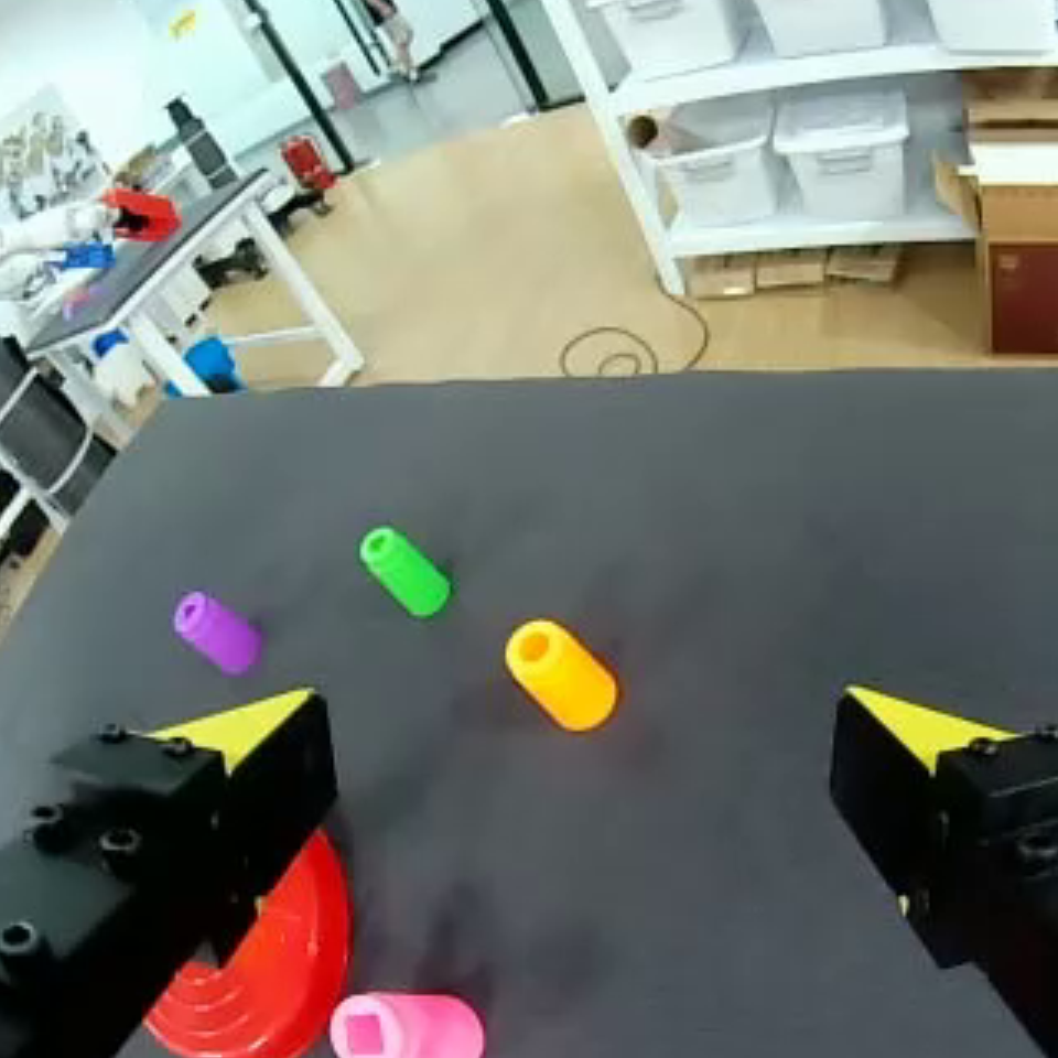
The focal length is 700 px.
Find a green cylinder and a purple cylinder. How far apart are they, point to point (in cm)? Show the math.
Green cylinder: pixel (391, 560), depth ~ 36.8 cm
Purple cylinder: pixel (229, 643), depth ~ 40.2 cm
Offset in the image plane ~ 14.6 cm
Depth offset = 40.2 - 36.8 = 3.4 cm
Straight-line distance = sqrt(offset in the image plane**2 + depth offset**2) = sqrt(14.6**2 + 3.4**2) = 15.0 cm
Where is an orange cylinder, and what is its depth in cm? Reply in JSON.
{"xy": [567, 679], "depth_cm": 29.1}
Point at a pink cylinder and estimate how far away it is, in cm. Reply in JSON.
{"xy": [385, 1033], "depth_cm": 17.8}
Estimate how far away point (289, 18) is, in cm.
318.6
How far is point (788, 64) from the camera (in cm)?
137.5
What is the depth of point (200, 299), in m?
3.216
